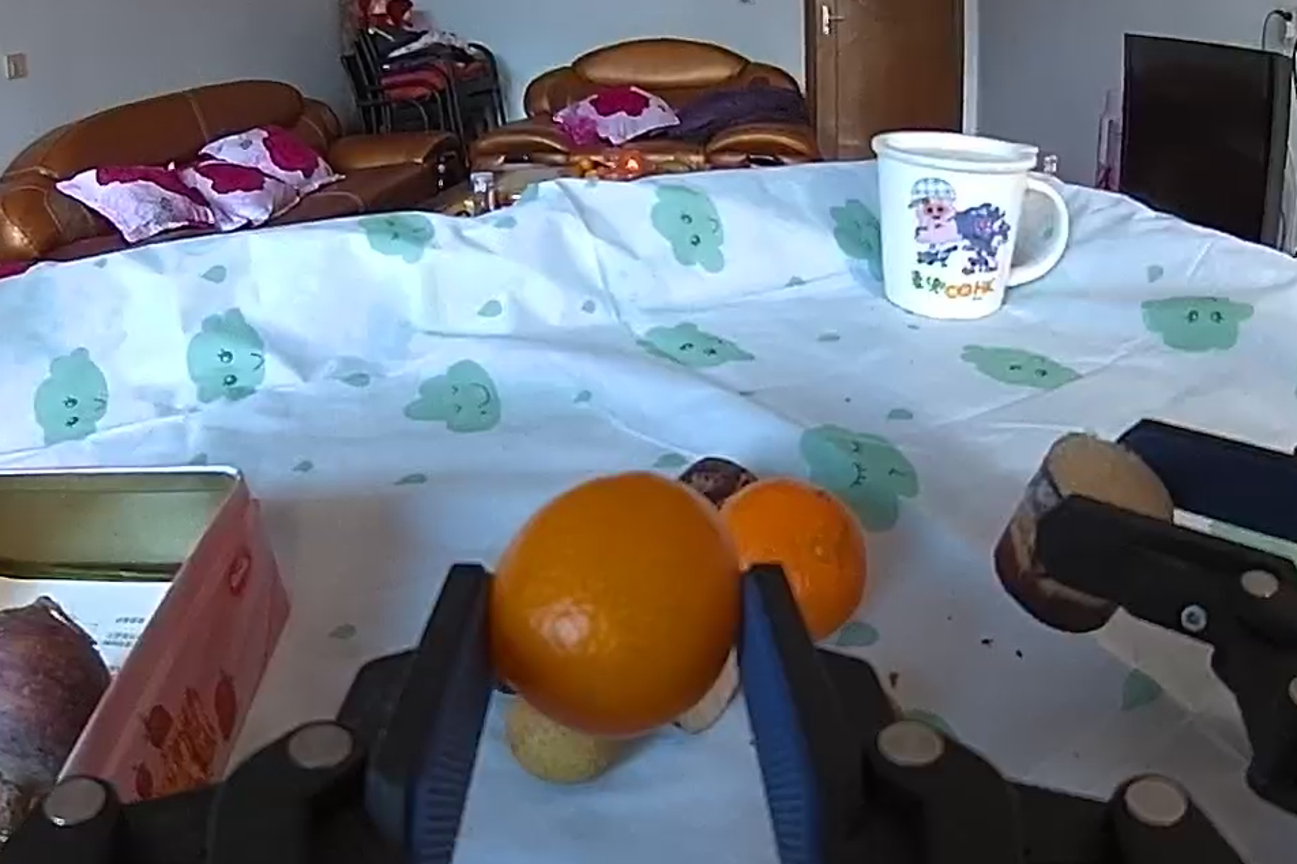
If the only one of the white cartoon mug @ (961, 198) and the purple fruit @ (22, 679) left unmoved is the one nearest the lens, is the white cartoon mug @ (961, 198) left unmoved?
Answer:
no
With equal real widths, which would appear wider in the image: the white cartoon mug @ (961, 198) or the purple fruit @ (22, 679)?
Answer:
the purple fruit
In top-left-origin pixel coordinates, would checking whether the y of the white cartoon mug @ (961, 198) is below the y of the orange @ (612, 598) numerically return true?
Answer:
yes
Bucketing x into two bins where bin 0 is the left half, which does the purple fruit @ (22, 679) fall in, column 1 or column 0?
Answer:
column 0
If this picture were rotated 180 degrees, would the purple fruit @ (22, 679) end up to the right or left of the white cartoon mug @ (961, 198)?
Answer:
right
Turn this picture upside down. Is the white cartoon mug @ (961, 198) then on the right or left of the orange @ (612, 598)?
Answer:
left
